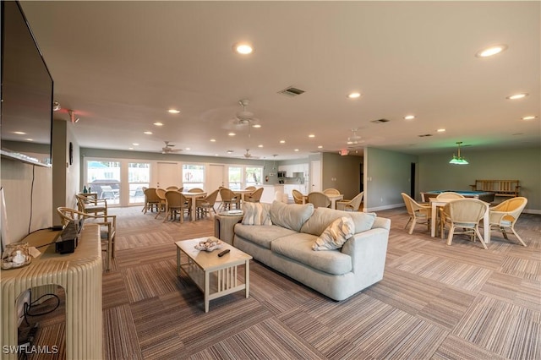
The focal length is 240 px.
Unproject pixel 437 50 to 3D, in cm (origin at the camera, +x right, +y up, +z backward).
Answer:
(141, 110, -201)

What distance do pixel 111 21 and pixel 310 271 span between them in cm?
274

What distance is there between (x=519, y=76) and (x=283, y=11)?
8.88 feet

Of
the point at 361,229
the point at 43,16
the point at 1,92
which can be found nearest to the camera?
the point at 1,92

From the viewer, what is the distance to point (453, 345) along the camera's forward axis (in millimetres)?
1787

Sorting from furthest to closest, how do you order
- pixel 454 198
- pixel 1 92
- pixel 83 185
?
1. pixel 83 185
2. pixel 454 198
3. pixel 1 92

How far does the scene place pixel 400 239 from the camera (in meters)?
4.70

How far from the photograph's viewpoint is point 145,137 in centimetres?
655

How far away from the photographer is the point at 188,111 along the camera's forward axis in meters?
3.99

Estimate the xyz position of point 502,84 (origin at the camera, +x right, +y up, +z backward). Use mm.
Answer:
(2664, 1092, -2727)

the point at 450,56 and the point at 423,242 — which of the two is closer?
the point at 450,56

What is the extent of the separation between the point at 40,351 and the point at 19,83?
6.12 ft

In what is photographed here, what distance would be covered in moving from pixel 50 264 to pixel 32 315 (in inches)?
50.8

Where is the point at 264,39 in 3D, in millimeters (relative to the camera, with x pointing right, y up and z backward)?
(-50, 1101, -1857)

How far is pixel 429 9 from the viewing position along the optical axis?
1.52 meters

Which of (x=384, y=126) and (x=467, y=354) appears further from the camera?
(x=384, y=126)

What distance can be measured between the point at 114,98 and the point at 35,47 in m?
1.70

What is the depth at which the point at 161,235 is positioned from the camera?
494 centimetres

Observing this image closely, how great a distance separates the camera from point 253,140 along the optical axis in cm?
701

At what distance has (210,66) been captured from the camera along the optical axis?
91.9 inches

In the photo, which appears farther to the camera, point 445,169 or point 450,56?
point 445,169

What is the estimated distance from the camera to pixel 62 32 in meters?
1.79

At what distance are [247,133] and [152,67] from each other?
11.9 ft
